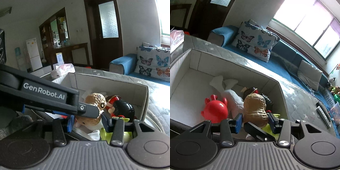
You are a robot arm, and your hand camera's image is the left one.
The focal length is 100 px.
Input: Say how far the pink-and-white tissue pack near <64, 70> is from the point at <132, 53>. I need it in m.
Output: roughly 1.611 m
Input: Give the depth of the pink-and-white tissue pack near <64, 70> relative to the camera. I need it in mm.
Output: Its depth is about 516 mm.
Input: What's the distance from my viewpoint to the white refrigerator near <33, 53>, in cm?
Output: Its depth is about 364.9 cm.
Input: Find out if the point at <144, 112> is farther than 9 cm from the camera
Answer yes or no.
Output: yes
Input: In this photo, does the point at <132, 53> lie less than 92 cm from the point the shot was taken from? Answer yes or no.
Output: no
